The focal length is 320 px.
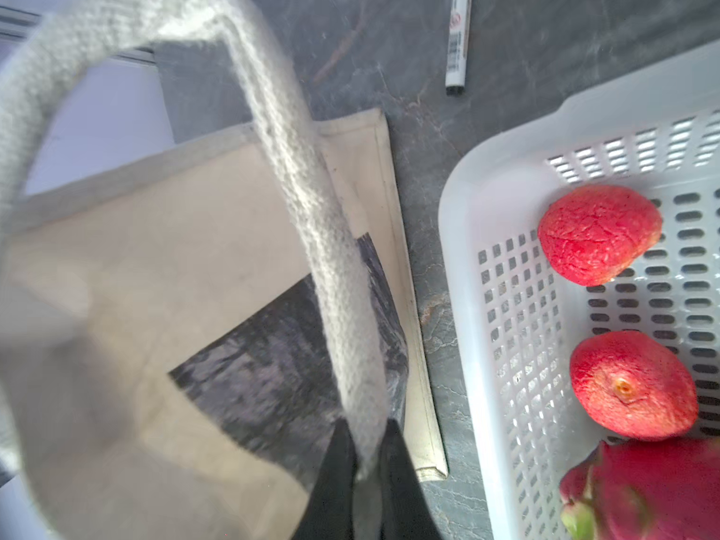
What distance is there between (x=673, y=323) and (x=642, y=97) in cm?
15.2

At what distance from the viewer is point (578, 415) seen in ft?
0.739

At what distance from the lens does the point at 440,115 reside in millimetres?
258

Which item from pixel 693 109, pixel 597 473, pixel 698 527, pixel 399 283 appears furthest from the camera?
pixel 399 283

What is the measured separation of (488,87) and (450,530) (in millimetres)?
420

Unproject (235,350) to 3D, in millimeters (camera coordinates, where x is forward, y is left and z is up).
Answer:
(166, 64, -38)

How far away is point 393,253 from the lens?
31.4 cm

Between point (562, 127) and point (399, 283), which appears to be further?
point (399, 283)

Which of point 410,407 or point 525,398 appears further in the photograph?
point 410,407

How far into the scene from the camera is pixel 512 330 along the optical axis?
0.187 metres

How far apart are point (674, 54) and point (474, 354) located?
188 mm

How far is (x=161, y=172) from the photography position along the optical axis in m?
0.149

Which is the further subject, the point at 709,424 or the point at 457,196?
the point at 709,424

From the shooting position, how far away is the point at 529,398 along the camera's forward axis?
195 millimetres

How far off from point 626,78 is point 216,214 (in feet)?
0.593

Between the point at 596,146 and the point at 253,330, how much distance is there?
182 mm

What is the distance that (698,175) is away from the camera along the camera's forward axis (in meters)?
0.164

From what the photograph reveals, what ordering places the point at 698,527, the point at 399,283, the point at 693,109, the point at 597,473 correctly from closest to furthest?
the point at 693,109 → the point at 698,527 → the point at 597,473 → the point at 399,283

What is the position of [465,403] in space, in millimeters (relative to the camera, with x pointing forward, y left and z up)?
(311, -103, -121)

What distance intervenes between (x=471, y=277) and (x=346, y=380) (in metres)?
0.109

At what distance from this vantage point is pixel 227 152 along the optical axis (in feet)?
0.568

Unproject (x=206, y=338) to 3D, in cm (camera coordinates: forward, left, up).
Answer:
(15.7, 7.4, -3.1)

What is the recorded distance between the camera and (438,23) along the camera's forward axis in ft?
0.792
